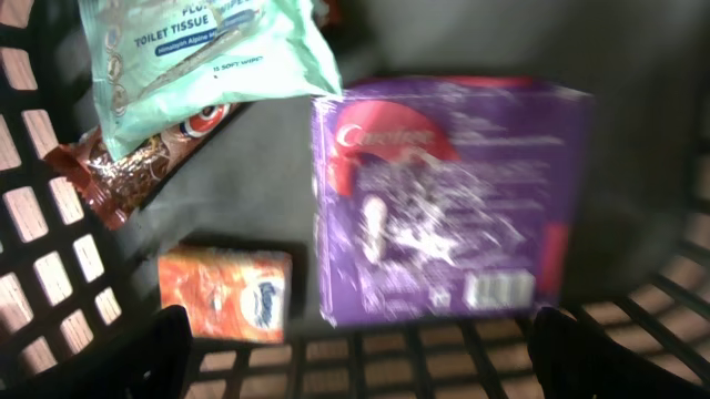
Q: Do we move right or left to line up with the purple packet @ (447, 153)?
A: Right
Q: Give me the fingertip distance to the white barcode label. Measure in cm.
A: 11.2 cm
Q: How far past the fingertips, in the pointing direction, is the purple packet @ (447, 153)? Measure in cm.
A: 8.2 cm
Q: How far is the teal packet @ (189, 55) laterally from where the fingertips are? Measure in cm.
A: Left 6.9 cm
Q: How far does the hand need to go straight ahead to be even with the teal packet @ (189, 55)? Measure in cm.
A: 8.9 cm
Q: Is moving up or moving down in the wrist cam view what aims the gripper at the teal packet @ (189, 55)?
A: Up
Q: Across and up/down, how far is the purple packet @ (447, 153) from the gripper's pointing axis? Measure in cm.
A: Right 4.0 cm and up 2.0 cm
